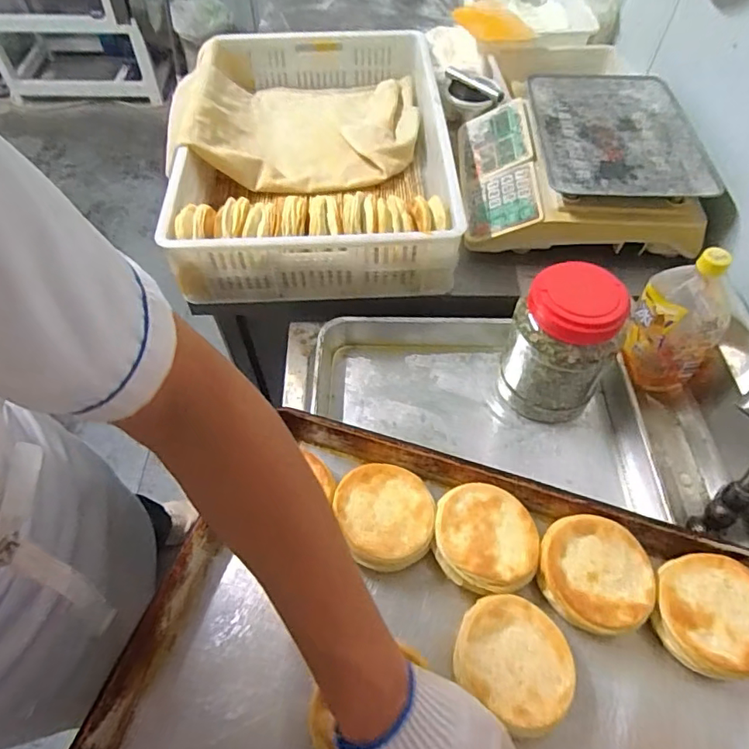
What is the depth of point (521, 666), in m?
0.456
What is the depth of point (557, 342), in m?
0.594
